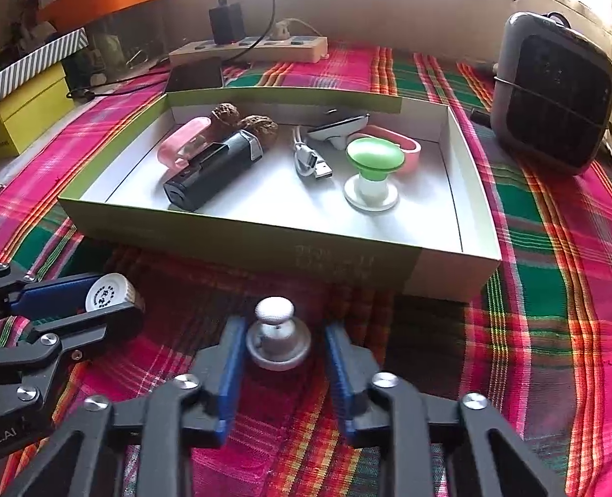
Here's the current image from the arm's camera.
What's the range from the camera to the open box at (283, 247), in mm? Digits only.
128

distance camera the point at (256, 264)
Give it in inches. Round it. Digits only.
6

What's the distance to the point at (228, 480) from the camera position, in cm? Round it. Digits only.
9

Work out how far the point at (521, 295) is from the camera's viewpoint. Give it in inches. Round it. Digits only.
5

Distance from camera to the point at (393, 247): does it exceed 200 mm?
No

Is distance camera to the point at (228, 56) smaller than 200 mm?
No

